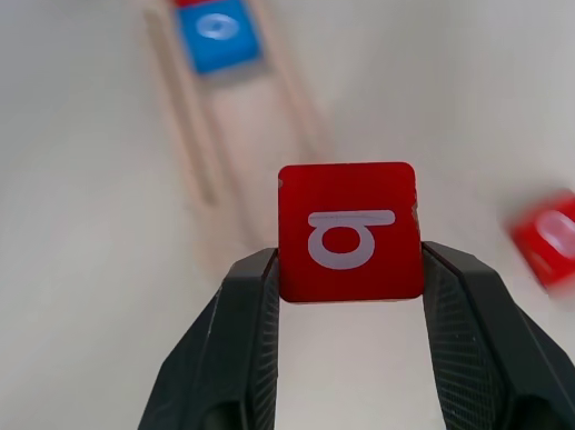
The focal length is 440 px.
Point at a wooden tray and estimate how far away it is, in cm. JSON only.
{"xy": [241, 122], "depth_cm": 19.7}
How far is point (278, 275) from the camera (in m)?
0.10
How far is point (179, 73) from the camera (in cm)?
20.5
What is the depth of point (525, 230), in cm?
17.4
